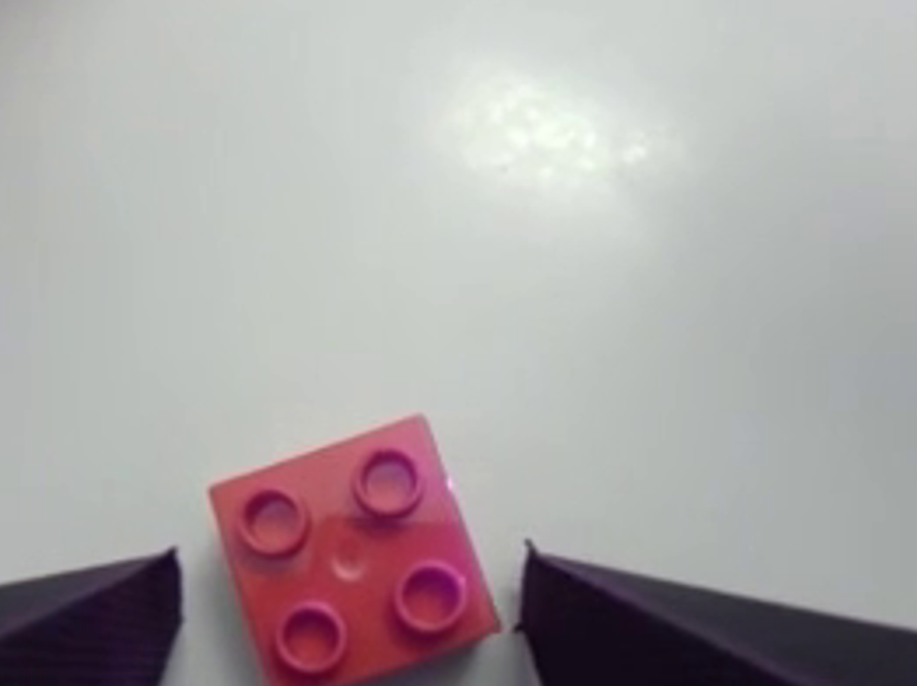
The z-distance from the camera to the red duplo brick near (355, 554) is 103 millimetres.
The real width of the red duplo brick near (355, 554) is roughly 32 millimetres.
